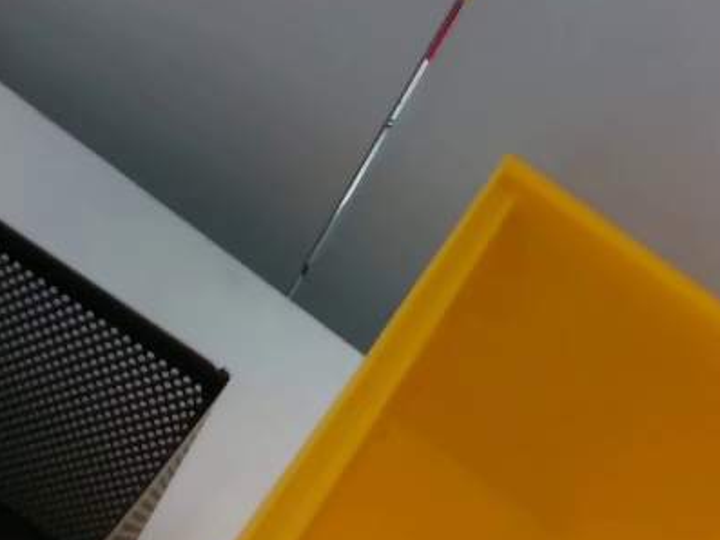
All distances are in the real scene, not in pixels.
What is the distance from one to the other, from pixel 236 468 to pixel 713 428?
0.478ft

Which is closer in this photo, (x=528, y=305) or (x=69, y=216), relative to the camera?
(x=528, y=305)

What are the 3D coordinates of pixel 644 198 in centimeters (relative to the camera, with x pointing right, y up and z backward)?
(9.7, 2.4, -37.3)

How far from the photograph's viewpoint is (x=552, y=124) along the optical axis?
370mm

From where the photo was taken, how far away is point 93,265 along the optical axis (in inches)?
14.90

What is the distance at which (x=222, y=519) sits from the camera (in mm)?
338

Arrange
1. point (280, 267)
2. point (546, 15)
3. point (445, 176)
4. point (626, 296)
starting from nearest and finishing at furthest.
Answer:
point (626, 296) → point (546, 15) → point (445, 176) → point (280, 267)

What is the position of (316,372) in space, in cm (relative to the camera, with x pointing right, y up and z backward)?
(-1.5, -3.6, -38.7)

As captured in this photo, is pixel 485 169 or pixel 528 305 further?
pixel 485 169

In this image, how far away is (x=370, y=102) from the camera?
394mm

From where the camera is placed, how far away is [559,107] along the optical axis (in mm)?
365

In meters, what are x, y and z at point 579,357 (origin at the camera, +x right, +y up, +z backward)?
(0.064, -0.026, -0.321)

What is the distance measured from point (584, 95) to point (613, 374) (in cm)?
9.6

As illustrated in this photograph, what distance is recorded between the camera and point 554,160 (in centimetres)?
37.9

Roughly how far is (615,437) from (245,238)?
0.191 metres

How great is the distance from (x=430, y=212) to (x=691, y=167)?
0.334 ft

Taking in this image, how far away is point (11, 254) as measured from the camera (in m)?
0.248

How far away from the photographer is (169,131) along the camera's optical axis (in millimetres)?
443

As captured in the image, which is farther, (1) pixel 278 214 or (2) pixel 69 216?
(1) pixel 278 214

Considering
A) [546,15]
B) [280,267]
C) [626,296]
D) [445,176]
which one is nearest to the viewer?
[626,296]

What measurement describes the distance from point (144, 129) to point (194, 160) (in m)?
0.024

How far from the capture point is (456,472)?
0.371 meters

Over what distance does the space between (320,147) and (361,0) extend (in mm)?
68
